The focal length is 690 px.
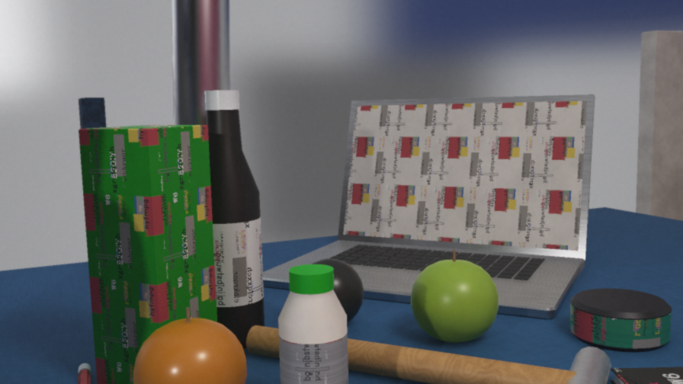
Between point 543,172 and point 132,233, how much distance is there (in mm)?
598

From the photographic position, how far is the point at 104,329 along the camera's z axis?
1.727 ft

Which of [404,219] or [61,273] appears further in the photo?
[404,219]

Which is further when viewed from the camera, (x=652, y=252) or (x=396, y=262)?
(x=652, y=252)

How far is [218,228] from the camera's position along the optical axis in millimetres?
601

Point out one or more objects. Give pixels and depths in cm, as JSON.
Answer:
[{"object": "box", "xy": [145, 236], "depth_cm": 49.5}, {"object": "bottle", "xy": [234, 219], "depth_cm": 60.1}, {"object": "laptop", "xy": [466, 196], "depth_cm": 96.0}, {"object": "can", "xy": [620, 319], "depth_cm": 58.1}]

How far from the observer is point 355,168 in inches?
41.01

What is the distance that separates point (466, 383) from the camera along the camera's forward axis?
50.7 centimetres

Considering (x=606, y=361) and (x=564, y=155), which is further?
(x=564, y=155)

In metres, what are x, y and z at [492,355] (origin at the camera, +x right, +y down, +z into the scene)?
(0.130, 0.140, 0.587)

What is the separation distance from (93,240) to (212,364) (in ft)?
0.49

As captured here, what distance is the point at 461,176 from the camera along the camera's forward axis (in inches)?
38.09

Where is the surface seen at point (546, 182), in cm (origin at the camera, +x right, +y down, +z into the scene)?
(27.4, -1.3, 91.5)

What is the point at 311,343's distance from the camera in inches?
17.40

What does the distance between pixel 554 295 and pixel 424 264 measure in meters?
0.19

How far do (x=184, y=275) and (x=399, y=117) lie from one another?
568mm

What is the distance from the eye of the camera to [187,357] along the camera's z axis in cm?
44.3

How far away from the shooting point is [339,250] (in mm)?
964
